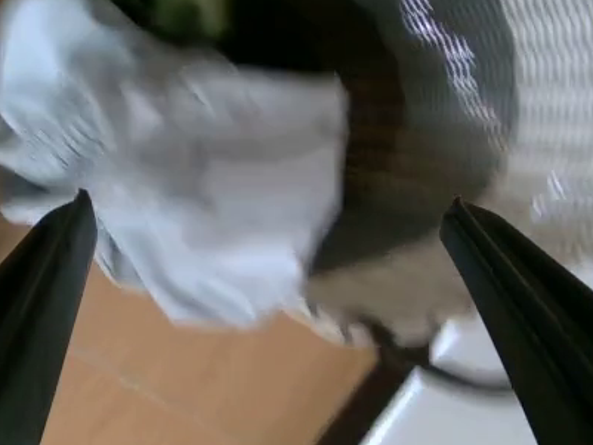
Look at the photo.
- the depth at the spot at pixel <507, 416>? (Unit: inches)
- The spot at pixel <507, 416> has a depth from the camera of 30.6 inches.
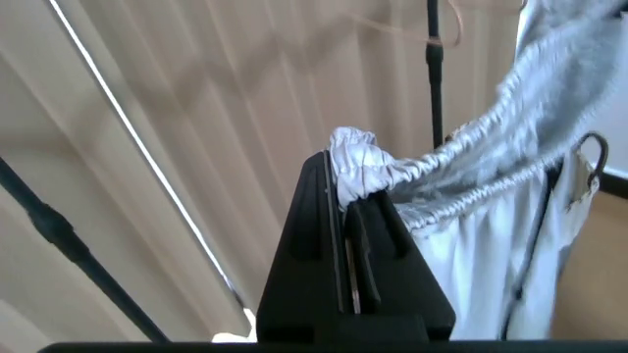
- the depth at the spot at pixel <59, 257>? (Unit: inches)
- The spot at pixel <59, 257> has a depth from the camera of 27.7 inches.
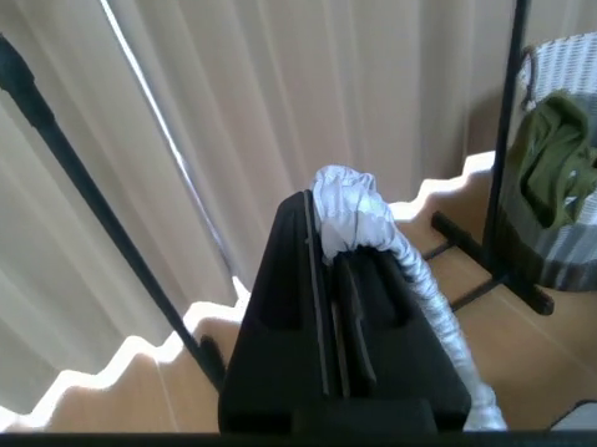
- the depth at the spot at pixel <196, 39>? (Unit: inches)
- The spot at pixel <196, 39> has a depth from the camera of 28.3 inches.
